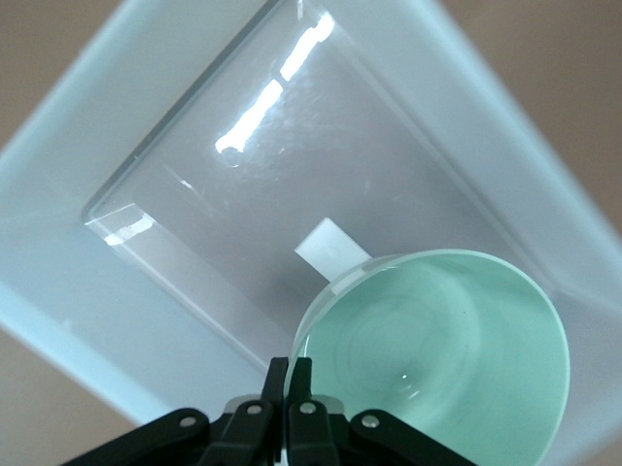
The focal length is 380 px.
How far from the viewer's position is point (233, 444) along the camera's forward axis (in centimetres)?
9.4

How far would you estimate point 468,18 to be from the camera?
24.4 cm

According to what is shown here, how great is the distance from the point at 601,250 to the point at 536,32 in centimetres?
15.7

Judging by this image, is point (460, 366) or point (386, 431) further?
point (460, 366)

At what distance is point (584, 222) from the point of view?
270 mm

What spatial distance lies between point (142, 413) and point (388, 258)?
15.3 cm

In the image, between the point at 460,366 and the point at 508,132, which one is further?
the point at 508,132

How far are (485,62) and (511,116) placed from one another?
1.62 inches

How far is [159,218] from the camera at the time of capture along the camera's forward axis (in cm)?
27.4

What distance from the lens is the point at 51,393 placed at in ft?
1.017

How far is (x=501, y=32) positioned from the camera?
24.6 cm

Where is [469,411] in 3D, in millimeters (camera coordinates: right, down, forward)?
(80, 89, 192)

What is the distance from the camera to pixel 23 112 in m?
0.254

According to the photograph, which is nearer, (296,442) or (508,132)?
(296,442)

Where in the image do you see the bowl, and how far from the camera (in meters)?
(437,350), 0.208 meters

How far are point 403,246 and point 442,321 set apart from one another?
0.282 feet

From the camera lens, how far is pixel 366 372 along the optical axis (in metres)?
0.212

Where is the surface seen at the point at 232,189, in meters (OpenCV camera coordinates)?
(-0.058, -0.034, 0.269)
